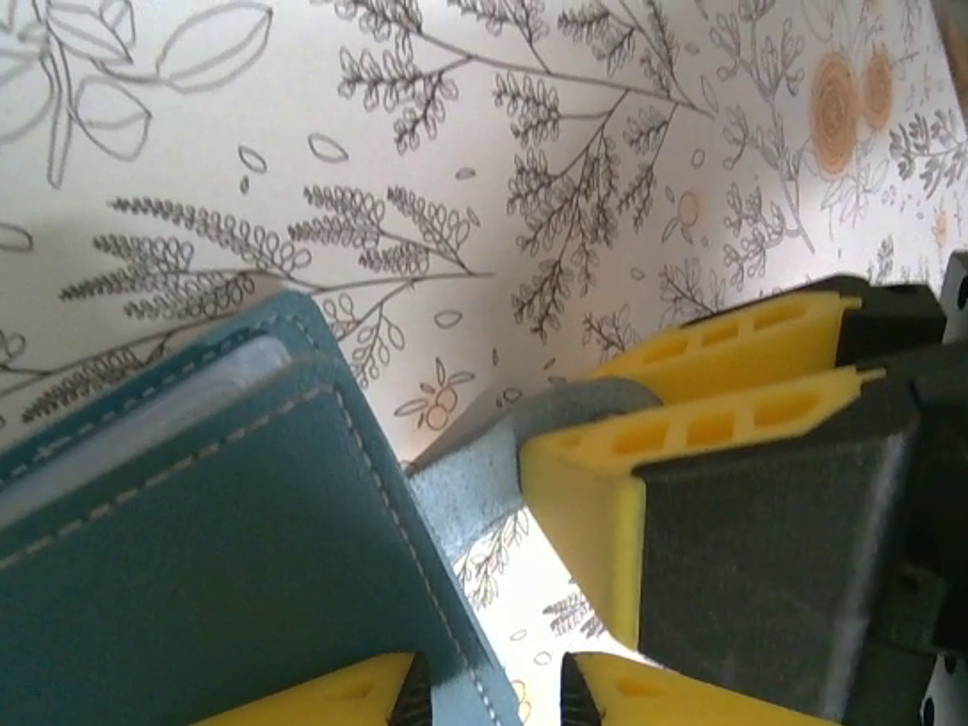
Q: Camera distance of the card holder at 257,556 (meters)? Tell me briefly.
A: About 0.077 m from the camera.
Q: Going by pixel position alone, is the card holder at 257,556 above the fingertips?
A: Yes.
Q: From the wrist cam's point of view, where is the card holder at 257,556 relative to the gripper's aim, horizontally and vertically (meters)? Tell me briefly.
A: Roughly 0.027 m to the left and 0.025 m up.
